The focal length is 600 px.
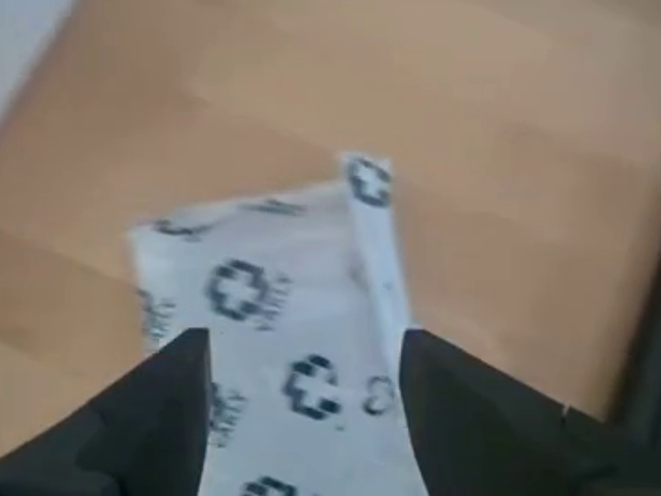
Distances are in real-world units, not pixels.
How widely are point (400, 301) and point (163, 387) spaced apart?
16.6 centimetres

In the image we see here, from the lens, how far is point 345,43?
11.72 inches

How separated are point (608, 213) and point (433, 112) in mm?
94

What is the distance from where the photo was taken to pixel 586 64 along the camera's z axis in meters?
0.309

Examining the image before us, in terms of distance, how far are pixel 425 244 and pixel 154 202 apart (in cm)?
12.8

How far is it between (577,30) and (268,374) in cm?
23.0

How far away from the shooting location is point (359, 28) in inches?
11.82

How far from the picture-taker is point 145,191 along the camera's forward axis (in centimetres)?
27.0

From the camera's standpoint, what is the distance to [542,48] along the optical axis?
0.309 metres

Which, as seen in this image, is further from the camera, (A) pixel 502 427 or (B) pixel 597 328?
(B) pixel 597 328

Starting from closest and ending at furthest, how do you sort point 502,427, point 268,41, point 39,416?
point 502,427 < point 39,416 < point 268,41

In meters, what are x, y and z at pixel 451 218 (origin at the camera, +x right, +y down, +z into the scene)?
(0.055, -0.014, 0.287)

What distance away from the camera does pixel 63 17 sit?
27.0 cm

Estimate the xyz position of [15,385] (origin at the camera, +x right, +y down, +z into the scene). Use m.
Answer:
(-0.140, 0.061, 0.245)

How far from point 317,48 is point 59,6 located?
12.5 centimetres

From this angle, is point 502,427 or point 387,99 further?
point 387,99

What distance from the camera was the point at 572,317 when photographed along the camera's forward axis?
0.930 ft

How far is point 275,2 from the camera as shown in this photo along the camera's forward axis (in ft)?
0.973

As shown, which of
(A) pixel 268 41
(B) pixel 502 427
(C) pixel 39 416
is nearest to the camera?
(B) pixel 502 427

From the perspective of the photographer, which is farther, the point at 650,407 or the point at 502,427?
the point at 650,407

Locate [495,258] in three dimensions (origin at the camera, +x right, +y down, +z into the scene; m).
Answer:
(0.075, 0.005, 0.286)

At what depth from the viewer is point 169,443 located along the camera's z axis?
71 millimetres

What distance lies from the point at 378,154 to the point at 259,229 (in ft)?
0.262
